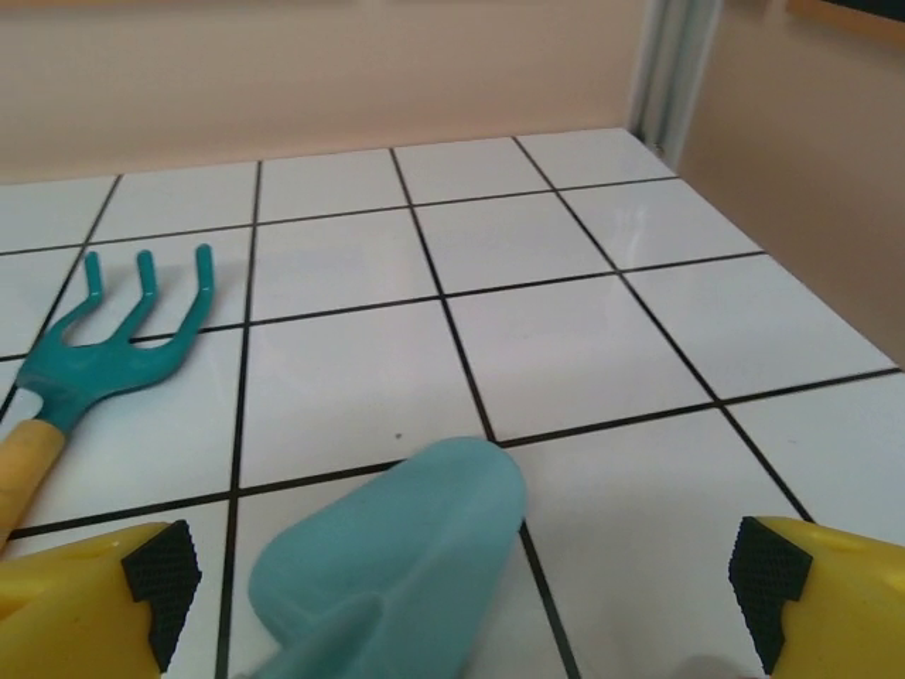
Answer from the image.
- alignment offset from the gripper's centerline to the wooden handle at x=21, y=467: left by 0.155m and down by 0.054m
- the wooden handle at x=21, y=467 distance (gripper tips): 0.187m
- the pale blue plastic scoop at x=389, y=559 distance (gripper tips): 0.089m
